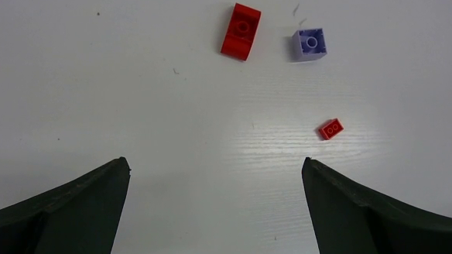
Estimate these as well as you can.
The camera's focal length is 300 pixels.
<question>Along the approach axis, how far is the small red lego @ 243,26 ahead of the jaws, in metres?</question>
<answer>0.229</answer>
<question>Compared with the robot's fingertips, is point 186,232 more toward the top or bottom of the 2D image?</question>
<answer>bottom</answer>
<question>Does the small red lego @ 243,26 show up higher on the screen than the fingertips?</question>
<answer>yes</answer>
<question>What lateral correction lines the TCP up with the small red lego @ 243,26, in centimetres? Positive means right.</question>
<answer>+2.6</answer>
